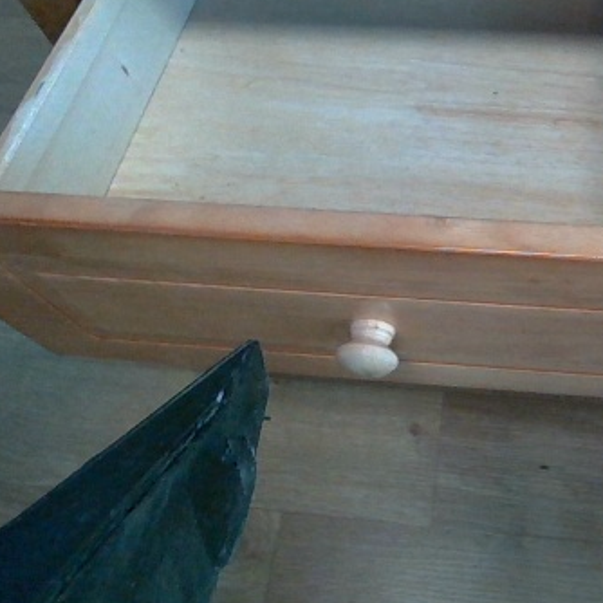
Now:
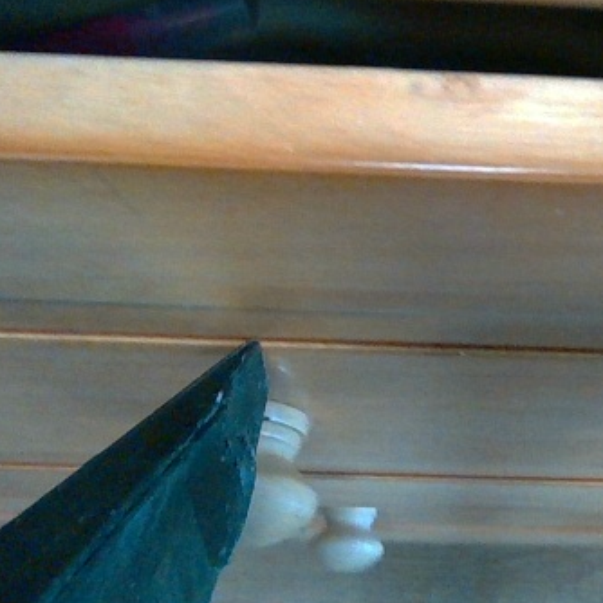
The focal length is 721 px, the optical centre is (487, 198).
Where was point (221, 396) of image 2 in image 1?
on the gripper
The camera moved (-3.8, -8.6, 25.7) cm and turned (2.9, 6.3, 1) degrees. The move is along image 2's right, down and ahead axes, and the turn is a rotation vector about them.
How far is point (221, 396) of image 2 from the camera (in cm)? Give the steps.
In image 1: it moves with the camera, so can't triangulate
Depth by eye ~ 8.2 cm
